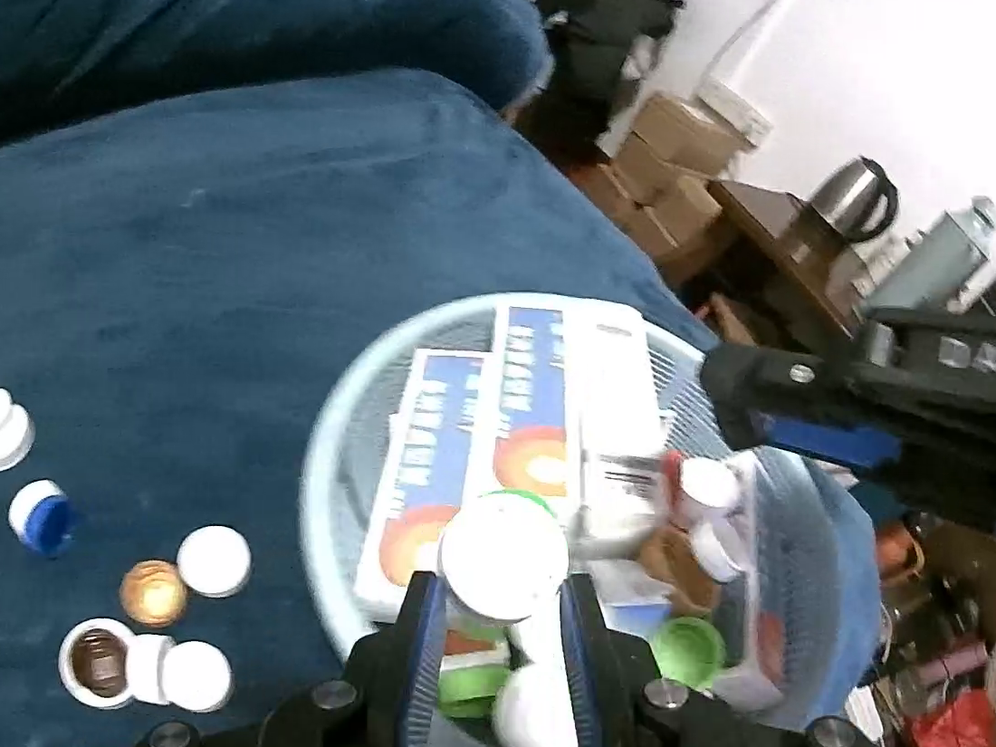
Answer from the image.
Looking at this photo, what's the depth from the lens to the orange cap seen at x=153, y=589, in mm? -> Depth: 203mm.
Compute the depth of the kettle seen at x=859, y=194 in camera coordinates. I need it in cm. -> 98cm, roughly.
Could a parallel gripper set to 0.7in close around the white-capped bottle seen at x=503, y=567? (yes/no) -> no
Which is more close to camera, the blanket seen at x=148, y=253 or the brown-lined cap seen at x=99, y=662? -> The brown-lined cap is in front.
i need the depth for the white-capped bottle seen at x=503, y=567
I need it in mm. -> Roughly 121mm from the viewpoint.
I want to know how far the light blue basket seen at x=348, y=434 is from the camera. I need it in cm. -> Approximately 21cm.
